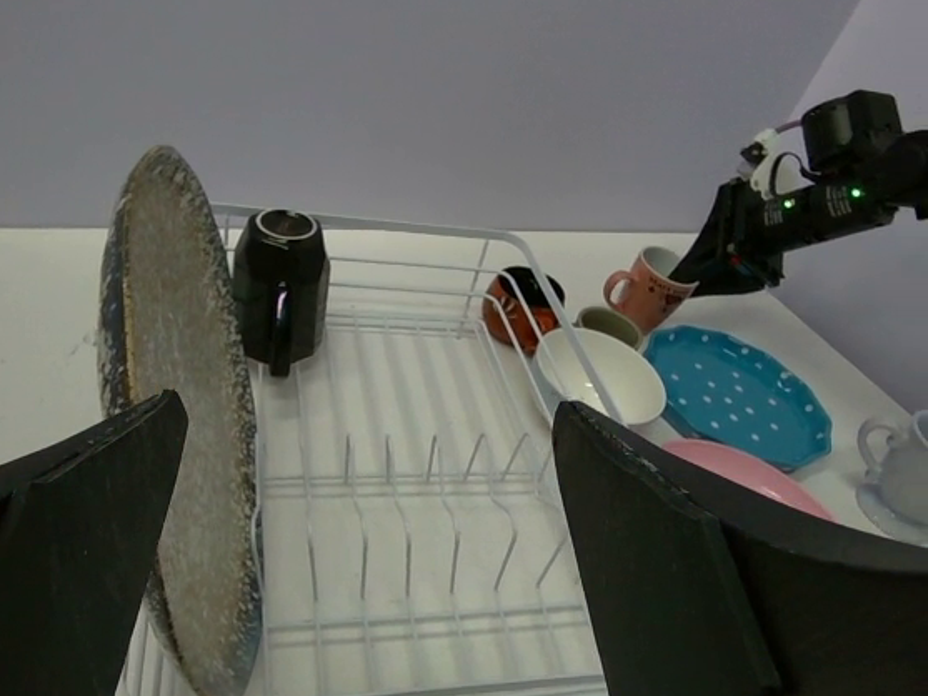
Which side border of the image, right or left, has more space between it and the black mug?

Right.

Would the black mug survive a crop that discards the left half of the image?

No.

